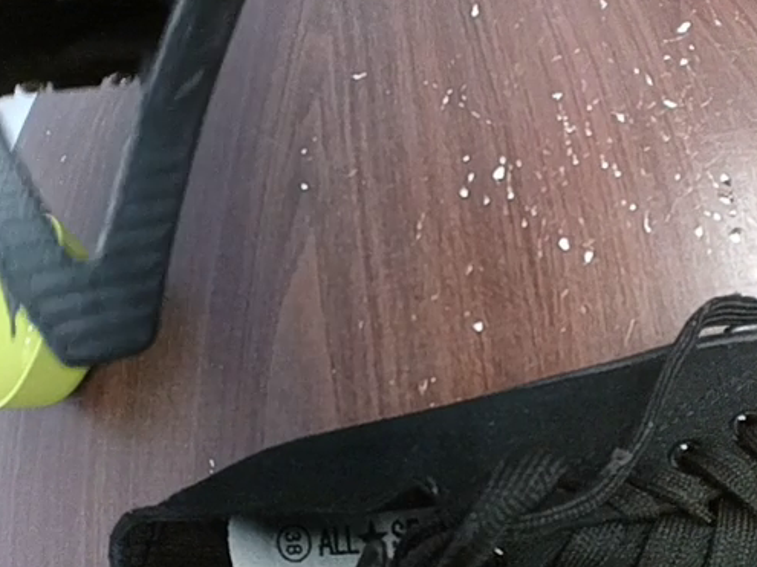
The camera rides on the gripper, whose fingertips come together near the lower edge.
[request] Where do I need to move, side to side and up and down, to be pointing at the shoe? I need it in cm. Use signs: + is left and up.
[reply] [-5, 1]
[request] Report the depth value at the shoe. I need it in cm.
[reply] 9
